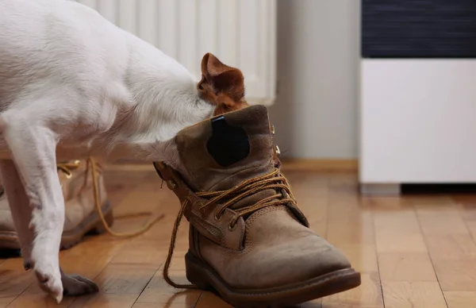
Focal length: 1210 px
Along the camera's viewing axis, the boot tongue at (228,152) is 1.43 m out.
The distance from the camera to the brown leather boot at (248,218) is 1.42 m.
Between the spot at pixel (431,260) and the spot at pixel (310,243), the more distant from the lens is the spot at pixel (431,260).
